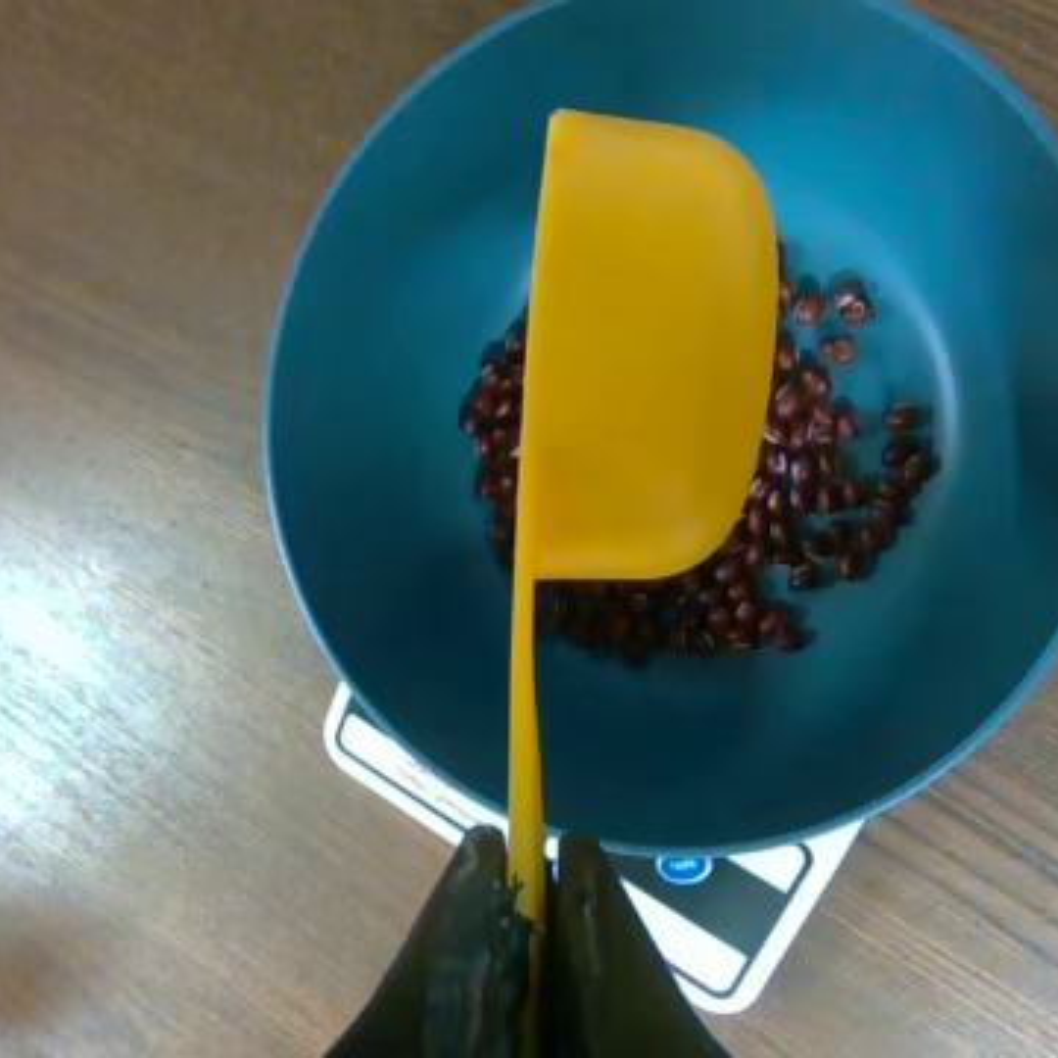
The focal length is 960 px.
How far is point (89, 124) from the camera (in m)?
0.353
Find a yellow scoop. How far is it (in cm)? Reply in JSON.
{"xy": [642, 354], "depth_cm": 12.2}
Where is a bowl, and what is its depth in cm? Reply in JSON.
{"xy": [1024, 386], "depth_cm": 19.0}
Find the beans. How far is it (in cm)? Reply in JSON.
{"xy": [833, 486], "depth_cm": 22.8}
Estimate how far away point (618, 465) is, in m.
0.124
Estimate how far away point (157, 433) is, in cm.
34.6
